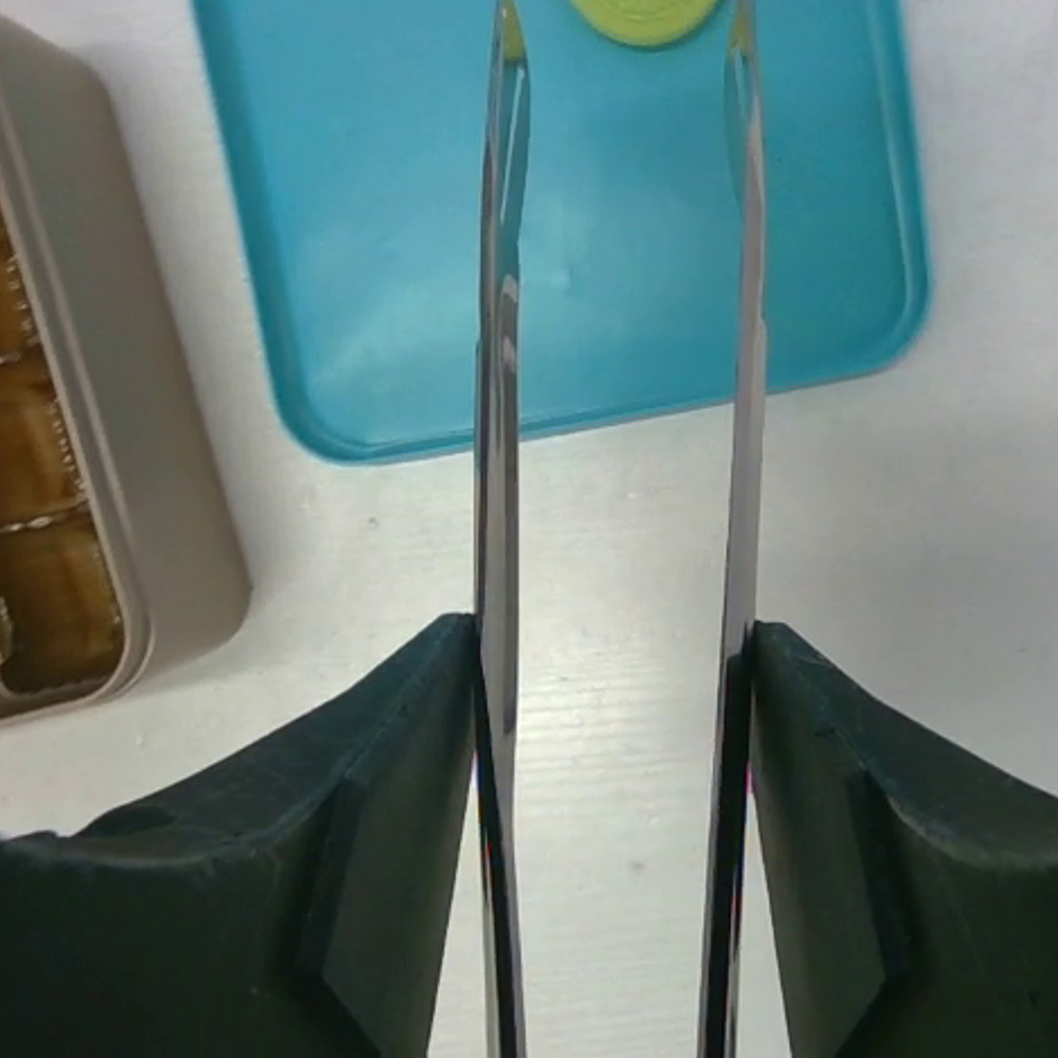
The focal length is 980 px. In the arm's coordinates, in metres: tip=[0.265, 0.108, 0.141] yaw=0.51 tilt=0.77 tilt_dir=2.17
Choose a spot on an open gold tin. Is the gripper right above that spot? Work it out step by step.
Open gold tin: pixel (109, 337)
Spot straight below the gripper: (655, 529)
Error right in the image ≈ -0.140 m
Error up in the image ≈ 0.053 m
Image right, in the arm's axes = (cos(yaw), sin(yaw)) = (cos(0.51), sin(0.51)) = (0.873, 0.488)
Image up, in the arm's axes = (-sin(yaw), cos(yaw)) = (-0.488, 0.873)
Move = error right × image right + error up × image up = -0.140 × (0.873, 0.488) + 0.053 × (-0.488, 0.873) = (-0.148, -0.022) m
Target = tip + move = (0.265, 0.108) + (-0.148, -0.022) = (0.117, 0.086) m
Length of the move = √((-0.148)² + (-0.022)²) = 0.150 m
Lined up (within 0.02 m)? 0.150 ≥ 0.02, so no
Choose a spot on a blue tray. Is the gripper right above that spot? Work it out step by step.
Blue tray: pixel (357, 247)
Spot straight below the gripper: (655, 529)
Error right in the image ≈ -0.086 m
Error up in the image ≈ 0.081 m
Image right, in the arm's axes = (cos(yaw), sin(yaw)) = (cos(0.51), sin(0.51)) = (0.873, 0.488)
Image up, in the arm's axes = (-sin(yaw), cos(yaw)) = (-0.488, 0.873)
Move = error right × image right + error up × image up = -0.086 × (0.873, 0.488) + 0.081 × (-0.488, 0.873) = (-0.115, 0.029) m
Target = tip + move = (0.265, 0.108) + (-0.115, 0.029) = (0.150, 0.137) m
Length of the move = √((-0.115)² + 0.029²) = 0.119 m
Lined up (within 0.02 m)? 0.119 ≥ 0.02, so no
